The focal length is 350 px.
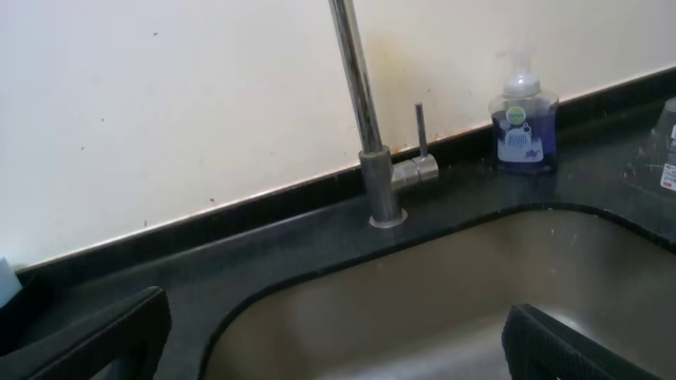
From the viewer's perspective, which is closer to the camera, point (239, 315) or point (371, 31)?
point (239, 315)

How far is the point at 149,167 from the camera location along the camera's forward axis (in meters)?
0.464

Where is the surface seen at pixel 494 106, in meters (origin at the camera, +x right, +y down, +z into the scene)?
(0.217, -0.120, 0.472)

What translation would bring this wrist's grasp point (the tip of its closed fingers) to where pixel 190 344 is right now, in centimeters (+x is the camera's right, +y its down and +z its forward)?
(-13.9, 11.4, 23.0)

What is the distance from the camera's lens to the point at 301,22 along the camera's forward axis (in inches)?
16.82

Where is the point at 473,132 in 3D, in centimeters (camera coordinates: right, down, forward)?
(20.2, -9.0, 50.6)

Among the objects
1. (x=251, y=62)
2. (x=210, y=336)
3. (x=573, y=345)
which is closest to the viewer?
(x=573, y=345)

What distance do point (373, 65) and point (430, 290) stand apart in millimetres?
297

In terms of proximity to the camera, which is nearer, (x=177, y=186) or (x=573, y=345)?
(x=573, y=345)

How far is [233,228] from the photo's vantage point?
0.490 metres

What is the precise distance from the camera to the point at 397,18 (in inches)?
17.60

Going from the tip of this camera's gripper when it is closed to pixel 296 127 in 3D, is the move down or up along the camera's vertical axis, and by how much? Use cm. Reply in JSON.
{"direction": "up", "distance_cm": 12.1}

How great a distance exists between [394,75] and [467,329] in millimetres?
345

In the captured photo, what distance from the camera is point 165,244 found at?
1.590 ft

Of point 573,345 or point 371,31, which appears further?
point 371,31

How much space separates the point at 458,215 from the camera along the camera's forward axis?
40.3 centimetres

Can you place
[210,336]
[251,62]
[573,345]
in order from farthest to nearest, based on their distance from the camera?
[251,62], [210,336], [573,345]

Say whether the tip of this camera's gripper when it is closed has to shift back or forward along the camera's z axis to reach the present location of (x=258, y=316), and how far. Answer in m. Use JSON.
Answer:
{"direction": "forward", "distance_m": 0.266}

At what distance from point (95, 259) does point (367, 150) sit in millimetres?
403

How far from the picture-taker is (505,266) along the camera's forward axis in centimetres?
41.3

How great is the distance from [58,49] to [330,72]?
0.321 meters

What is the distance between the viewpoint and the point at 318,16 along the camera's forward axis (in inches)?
16.81

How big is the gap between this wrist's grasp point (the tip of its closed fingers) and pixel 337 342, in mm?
342

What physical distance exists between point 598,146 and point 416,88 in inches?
10.24

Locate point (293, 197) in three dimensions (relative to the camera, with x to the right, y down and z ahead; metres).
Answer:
(-0.060, 0.006, 0.486)

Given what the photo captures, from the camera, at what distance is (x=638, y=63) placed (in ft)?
1.721

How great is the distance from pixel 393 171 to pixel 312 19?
21.5cm
